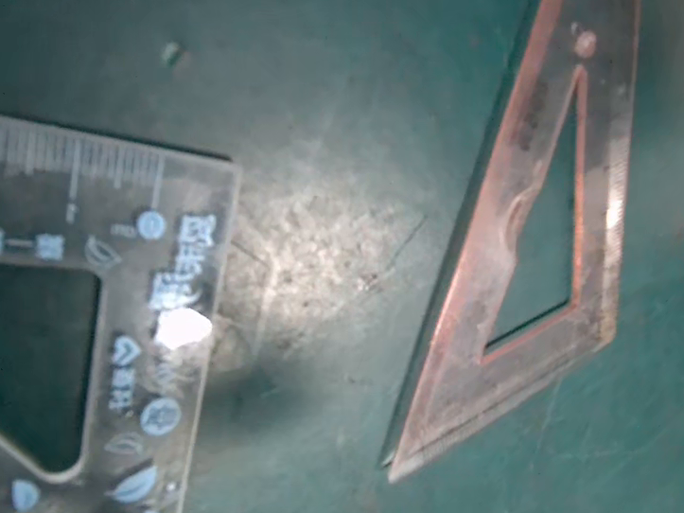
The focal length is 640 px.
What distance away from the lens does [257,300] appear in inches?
3.99

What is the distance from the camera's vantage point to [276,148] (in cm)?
9.6

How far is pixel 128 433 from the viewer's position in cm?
9.7

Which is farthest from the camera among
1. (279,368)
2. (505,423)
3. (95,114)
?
(505,423)

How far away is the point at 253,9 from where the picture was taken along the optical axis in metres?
0.089

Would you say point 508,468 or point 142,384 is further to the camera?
point 508,468

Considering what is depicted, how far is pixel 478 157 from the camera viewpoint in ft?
0.377

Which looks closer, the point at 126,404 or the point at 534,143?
the point at 126,404

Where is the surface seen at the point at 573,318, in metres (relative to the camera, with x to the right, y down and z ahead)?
(0.054, 0.014, 0.143)

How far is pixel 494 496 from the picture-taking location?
0.149 metres

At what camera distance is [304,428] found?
0.113 meters

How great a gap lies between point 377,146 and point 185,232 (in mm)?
33

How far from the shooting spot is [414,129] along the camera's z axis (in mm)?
107

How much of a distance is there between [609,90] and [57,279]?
105 mm

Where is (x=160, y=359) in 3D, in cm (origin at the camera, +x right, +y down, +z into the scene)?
(-2.6, 1.5, 9.6)

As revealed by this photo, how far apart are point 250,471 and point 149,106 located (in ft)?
0.192

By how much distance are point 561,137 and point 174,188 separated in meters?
0.075

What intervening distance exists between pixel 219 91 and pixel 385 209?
33 mm

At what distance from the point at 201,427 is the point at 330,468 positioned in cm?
2.9

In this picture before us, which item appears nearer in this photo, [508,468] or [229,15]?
[229,15]

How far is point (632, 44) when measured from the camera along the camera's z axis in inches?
4.97

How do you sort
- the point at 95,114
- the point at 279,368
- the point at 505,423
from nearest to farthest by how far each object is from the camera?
the point at 95,114
the point at 279,368
the point at 505,423

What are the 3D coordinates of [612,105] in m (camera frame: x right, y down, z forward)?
(0.056, -0.028, 0.129)
